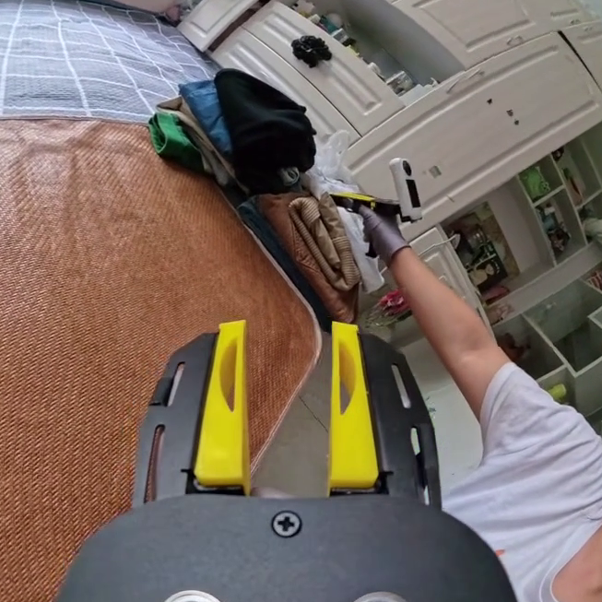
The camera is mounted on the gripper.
does the camera sit more than 2000 mm from the spot at pixel (483, 219)
Return a boolean. -> True
what is distance of the spot at pixel (194, 324) to the camera
In millimeters, please. Tell me briefly. -> 651 mm or so.
camera to the spot at pixel (113, 446) distance pls
In millimeters, please. Tell me briefly. -> Its depth is about 343 mm.
Depth-wise, the spot at pixel (351, 310) or the spot at pixel (506, 306): which comes first? Tell me briefly. -> Closer: the spot at pixel (351, 310)
Along the viewing direction, how far away is the spot at pixel (307, 319) in millimeters? Tell me briefly. -> Around 1065 mm.
the depth at the spot at pixel (289, 223) in millimeters? Tell me briefly. -> Depth: 1004 mm.
